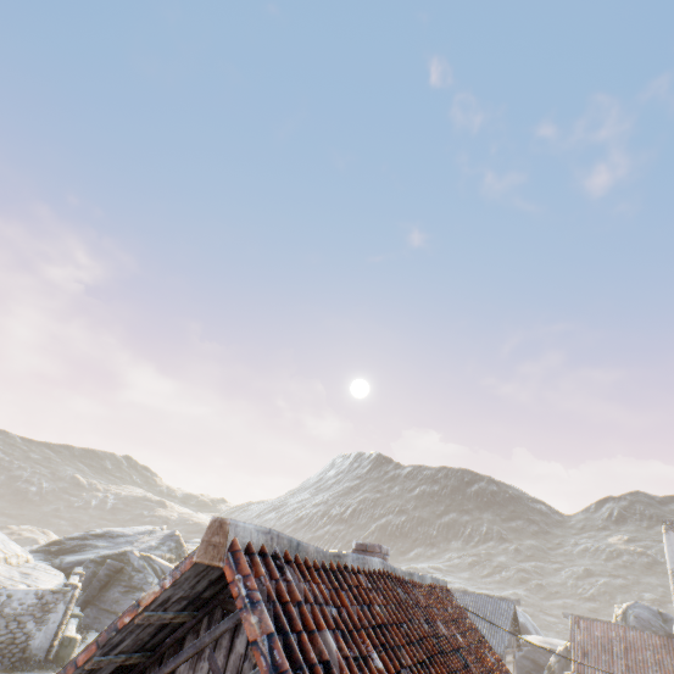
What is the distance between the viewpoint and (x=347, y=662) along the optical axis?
2899 mm

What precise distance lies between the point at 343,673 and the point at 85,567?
34.9 metres

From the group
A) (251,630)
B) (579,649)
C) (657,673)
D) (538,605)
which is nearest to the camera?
(251,630)

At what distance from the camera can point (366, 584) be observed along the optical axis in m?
4.48

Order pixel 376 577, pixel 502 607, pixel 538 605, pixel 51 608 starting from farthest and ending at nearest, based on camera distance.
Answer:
pixel 538 605 > pixel 502 607 > pixel 51 608 > pixel 376 577

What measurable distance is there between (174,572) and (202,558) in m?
0.28

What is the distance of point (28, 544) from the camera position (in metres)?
73.1

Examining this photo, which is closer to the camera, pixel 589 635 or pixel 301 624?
pixel 301 624

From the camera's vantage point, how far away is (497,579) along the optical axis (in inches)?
3003

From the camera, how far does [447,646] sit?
17.2 ft

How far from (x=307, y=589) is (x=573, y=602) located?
8892 centimetres

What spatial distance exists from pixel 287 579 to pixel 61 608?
22.4 meters

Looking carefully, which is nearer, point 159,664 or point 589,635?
point 159,664

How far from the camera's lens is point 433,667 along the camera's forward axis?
421cm

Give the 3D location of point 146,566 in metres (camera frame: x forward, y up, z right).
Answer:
(28.47, -17.28, -14.10)

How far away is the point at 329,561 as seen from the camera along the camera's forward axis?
161 inches

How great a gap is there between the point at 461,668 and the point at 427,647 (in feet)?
3.31

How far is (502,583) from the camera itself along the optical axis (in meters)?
74.4

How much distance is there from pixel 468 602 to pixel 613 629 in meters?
8.85

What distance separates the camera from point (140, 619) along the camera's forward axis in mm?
2867

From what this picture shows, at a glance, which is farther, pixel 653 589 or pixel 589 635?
pixel 653 589

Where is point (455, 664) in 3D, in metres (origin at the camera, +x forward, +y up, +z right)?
(4.85, -4.35, 1.56)

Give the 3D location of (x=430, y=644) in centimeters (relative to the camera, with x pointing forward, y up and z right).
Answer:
(464, -389, 118)
